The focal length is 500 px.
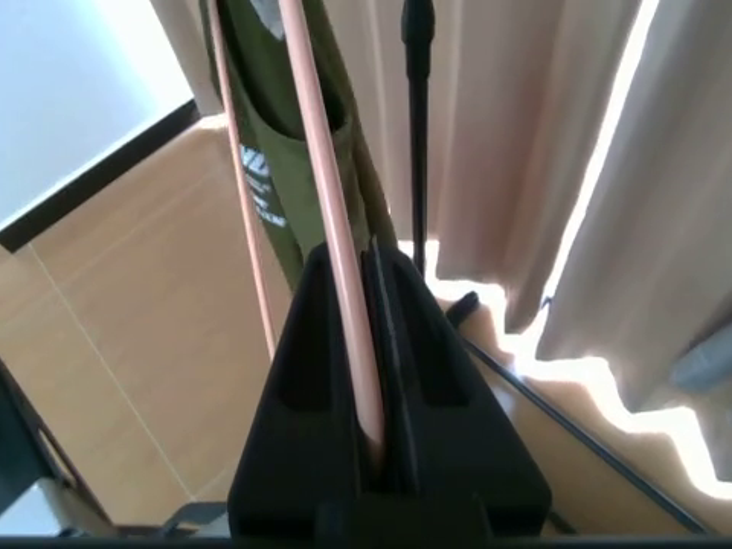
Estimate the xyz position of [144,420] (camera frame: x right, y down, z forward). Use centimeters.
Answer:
(-56.2, 36.8, 119.5)

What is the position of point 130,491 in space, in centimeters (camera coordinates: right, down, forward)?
(-55.7, 51.4, 111.0)

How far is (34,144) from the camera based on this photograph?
1.47 m

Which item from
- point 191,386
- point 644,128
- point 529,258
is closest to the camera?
point 644,128

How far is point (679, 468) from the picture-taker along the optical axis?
0.96 meters

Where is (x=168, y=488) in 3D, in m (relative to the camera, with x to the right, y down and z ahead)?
(-0.460, 0.499, 1.102)

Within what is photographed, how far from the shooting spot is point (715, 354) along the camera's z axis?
0.68 m

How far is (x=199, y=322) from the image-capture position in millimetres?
1315

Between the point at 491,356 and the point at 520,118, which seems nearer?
the point at 520,118

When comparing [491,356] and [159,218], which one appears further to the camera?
[159,218]

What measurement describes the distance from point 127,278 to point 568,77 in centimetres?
130.8

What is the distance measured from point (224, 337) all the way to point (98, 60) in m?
0.97

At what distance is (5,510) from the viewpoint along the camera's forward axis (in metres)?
0.36

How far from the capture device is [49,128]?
4.847ft

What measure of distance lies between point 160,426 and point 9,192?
3.190ft

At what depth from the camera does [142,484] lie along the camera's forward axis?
3.658 ft

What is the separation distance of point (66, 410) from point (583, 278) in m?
1.27

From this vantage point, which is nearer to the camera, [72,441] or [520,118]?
[520,118]

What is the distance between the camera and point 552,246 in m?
0.81

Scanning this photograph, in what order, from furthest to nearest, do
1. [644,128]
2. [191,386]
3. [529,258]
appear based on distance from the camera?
[191,386] → [529,258] → [644,128]

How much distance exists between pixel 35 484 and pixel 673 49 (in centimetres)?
65.6

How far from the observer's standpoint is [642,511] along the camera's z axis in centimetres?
93.2

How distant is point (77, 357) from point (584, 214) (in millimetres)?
1314
